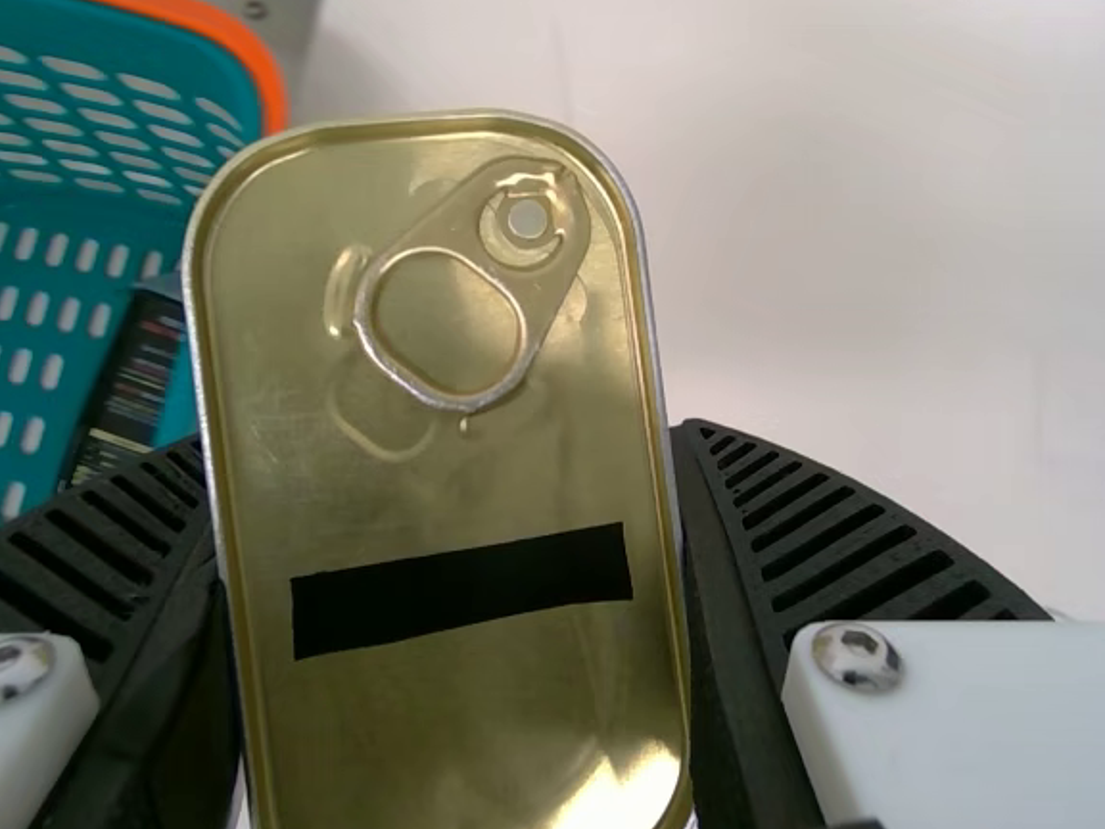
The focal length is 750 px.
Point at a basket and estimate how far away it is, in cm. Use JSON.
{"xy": [87, 94], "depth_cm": 34.3}
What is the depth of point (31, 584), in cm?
7.8
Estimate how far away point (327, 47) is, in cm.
33.8
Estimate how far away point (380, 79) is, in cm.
33.8
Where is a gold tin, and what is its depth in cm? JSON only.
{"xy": [432, 415], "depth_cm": 9.4}
